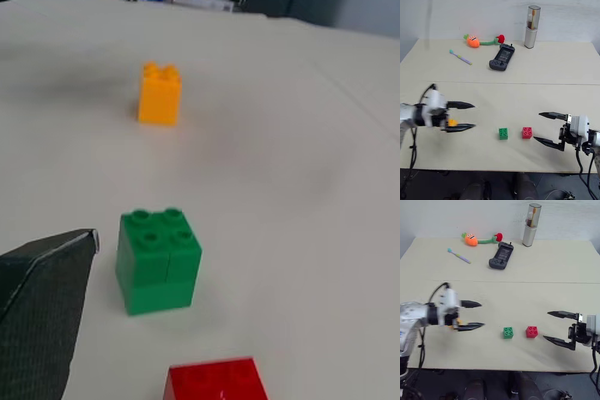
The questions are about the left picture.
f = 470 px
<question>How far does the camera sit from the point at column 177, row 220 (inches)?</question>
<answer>8.9 in.</answer>
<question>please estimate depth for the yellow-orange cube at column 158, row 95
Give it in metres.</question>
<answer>0.371 m.</answer>
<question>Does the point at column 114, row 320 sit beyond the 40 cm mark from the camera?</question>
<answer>Nope.</answer>
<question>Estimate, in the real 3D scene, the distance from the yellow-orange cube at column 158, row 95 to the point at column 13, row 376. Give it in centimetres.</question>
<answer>32.4 cm.</answer>
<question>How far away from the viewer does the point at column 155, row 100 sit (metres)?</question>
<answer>0.373 m.</answer>
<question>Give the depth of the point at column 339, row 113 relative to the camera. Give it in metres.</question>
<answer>0.492 m.</answer>
